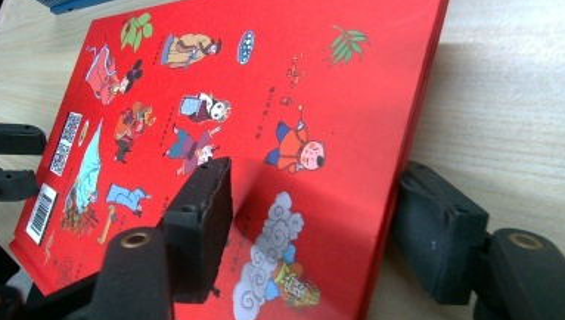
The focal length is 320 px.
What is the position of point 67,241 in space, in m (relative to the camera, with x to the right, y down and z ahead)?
(-0.120, 0.045, 0.176)

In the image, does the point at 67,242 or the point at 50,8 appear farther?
the point at 50,8

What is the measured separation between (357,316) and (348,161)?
0.114 ft

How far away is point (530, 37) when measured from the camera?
0.100m

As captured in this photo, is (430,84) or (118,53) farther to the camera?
(118,53)

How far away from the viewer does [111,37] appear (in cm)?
20.4

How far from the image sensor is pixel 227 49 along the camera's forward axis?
11.9cm

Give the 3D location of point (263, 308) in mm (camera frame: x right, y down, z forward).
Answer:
(-5, 39, 82)

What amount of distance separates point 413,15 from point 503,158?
0.053 metres

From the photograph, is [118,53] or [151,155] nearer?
[151,155]

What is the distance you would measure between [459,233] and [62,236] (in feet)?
0.657

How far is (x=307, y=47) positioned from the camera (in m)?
0.094

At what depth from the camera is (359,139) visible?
0.256 feet

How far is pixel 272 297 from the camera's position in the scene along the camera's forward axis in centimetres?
8.2

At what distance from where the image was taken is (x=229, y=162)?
93mm

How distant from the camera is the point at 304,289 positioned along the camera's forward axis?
0.077 meters

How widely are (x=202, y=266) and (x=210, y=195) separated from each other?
0.016 m
